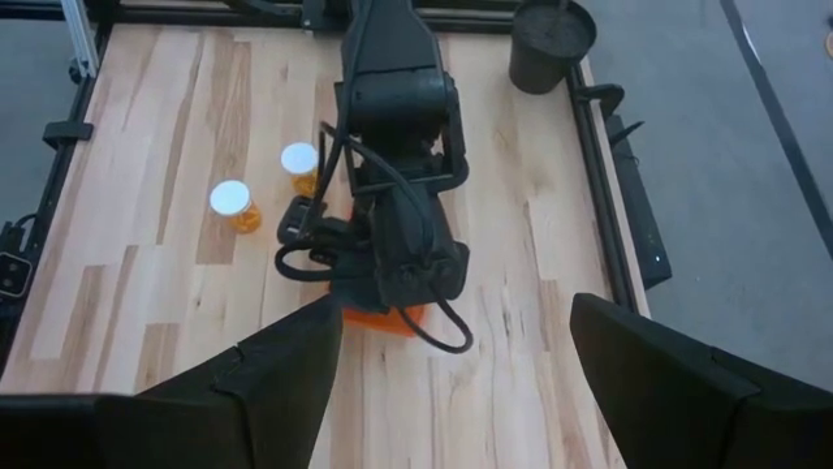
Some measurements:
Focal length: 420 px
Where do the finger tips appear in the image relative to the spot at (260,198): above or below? below
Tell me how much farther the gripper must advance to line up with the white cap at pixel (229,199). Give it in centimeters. 37.8cm
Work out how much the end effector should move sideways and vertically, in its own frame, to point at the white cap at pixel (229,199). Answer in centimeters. 23.1cm left; 7.7cm down
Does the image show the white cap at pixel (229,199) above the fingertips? yes
